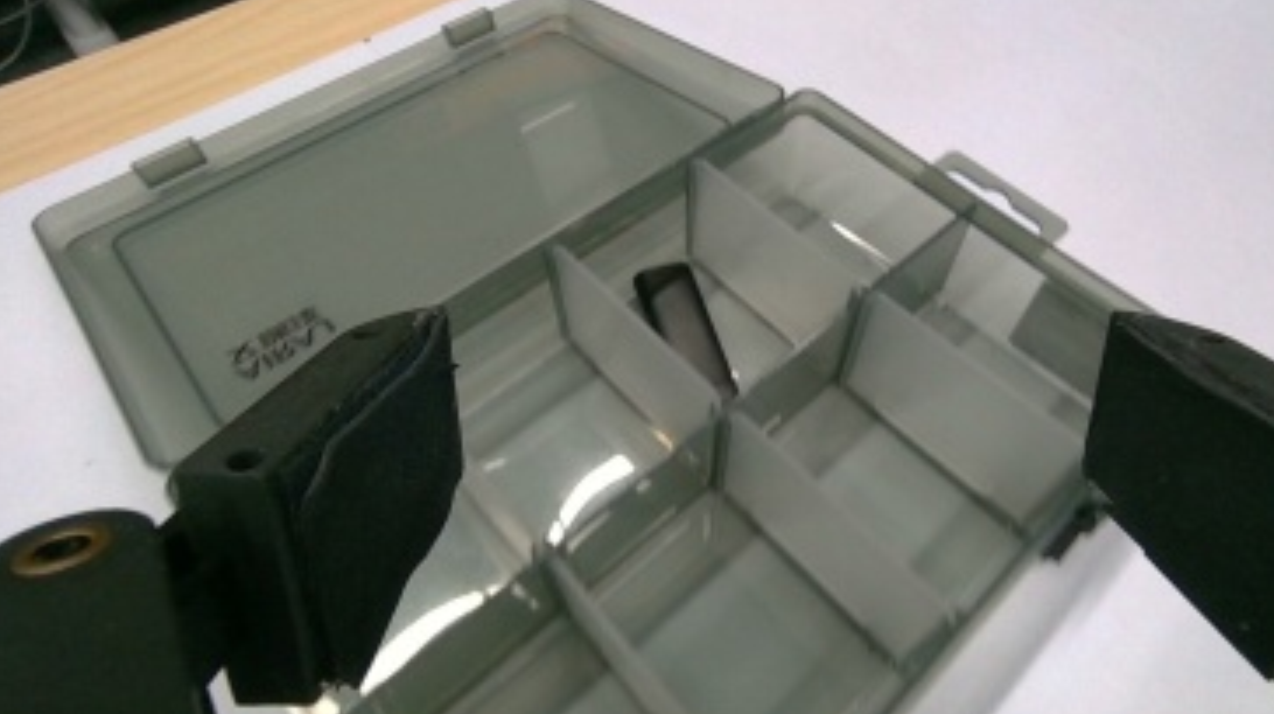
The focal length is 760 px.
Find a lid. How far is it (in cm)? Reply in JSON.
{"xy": [309, 222], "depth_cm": 24.0}
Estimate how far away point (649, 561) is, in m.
0.185
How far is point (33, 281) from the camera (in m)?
0.230
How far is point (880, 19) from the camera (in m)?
0.324
